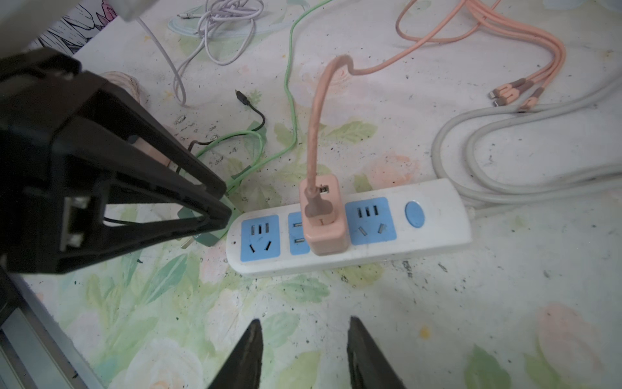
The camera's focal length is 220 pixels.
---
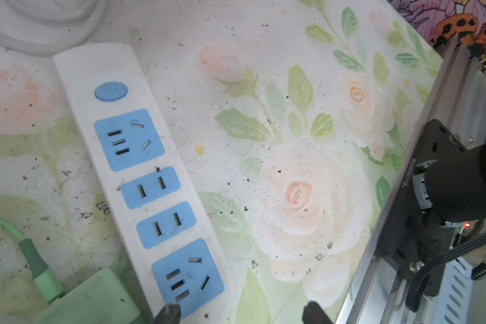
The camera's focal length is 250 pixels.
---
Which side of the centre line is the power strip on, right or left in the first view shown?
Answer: right
